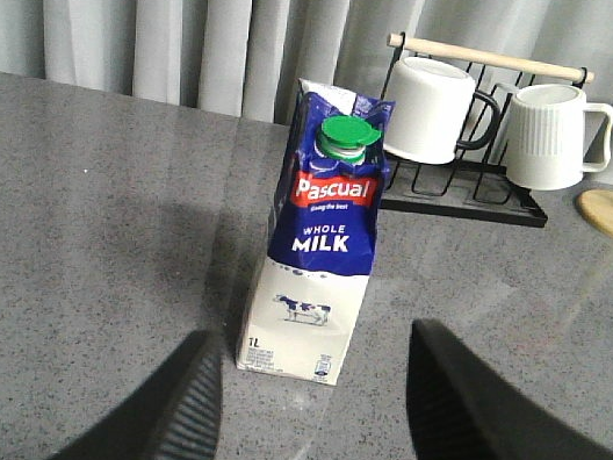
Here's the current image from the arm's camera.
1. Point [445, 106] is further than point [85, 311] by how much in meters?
0.133 m
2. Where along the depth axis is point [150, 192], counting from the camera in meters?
0.576 m
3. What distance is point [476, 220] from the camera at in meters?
0.672 m
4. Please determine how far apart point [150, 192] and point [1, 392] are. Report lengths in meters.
0.253 m
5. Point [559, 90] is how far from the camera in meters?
0.616 m
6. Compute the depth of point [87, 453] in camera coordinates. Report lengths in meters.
0.075 m
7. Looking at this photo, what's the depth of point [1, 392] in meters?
0.366 m
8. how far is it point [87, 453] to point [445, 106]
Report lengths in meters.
0.539 m
